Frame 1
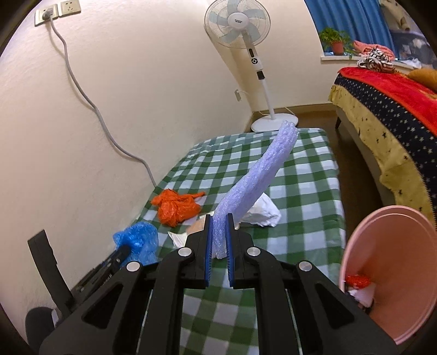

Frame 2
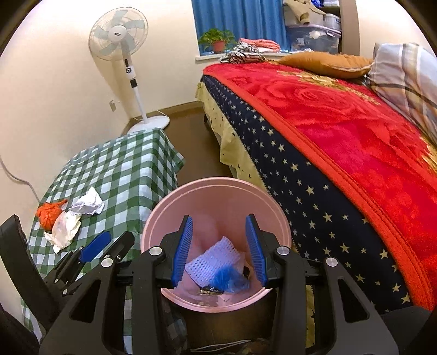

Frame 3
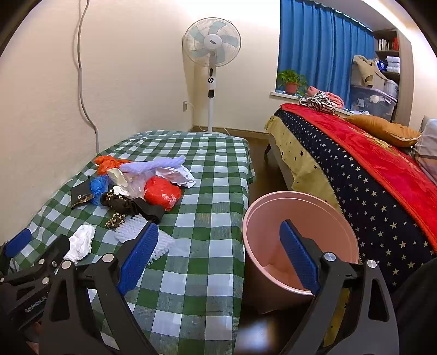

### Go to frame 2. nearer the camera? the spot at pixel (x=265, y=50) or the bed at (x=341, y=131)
the bed at (x=341, y=131)

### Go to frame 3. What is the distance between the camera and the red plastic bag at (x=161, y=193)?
29.6 cm

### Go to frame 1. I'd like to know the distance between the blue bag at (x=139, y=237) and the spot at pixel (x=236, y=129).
101.0 cm

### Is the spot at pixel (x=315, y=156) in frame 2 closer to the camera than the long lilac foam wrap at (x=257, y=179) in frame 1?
nope

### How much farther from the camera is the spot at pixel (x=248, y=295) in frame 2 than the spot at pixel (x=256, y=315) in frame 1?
21.2 cm

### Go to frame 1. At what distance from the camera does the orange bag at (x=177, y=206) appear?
34.7 cm

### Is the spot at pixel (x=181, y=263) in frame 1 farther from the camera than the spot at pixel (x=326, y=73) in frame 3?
nope

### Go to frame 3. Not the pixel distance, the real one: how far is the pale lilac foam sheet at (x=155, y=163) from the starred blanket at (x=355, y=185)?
42.8 cm

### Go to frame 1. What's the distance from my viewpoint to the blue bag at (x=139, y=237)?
22.7 cm

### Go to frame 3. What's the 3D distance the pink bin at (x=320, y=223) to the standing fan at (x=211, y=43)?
126.7 cm

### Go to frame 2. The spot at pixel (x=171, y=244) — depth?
8.6 cm

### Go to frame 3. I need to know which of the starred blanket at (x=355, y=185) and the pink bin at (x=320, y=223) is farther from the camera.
the pink bin

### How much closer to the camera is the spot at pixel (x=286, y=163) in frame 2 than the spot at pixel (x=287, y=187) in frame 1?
9.1 cm

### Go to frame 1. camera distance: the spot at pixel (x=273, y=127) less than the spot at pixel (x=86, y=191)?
nope

